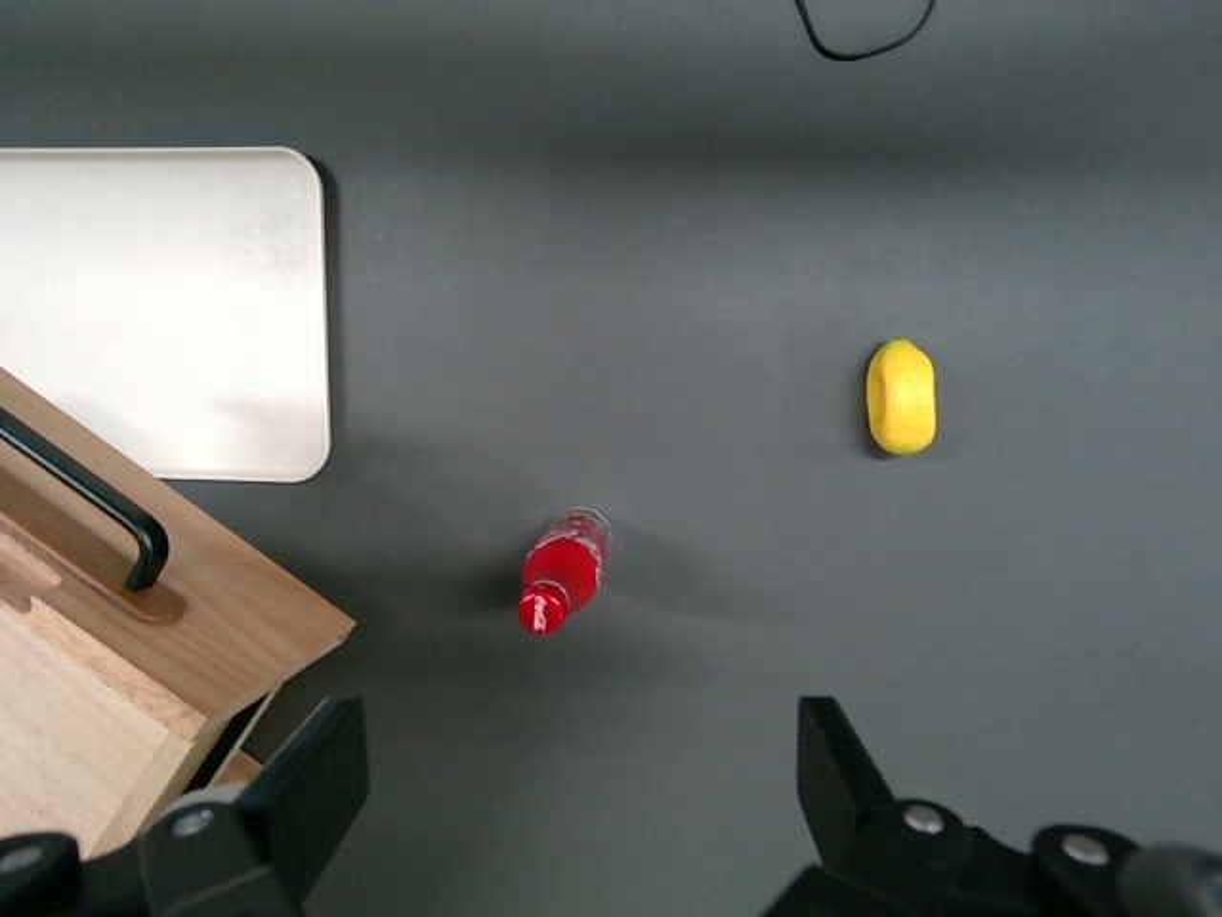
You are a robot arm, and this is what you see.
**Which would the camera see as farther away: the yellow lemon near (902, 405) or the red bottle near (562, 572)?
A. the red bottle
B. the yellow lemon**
B

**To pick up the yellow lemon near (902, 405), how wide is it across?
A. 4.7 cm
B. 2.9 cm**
A

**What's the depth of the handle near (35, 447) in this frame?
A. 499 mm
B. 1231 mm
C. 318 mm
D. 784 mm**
C

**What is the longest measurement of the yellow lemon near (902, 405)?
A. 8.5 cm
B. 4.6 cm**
A

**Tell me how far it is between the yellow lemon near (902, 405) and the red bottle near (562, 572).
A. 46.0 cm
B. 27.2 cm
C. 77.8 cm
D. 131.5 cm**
B

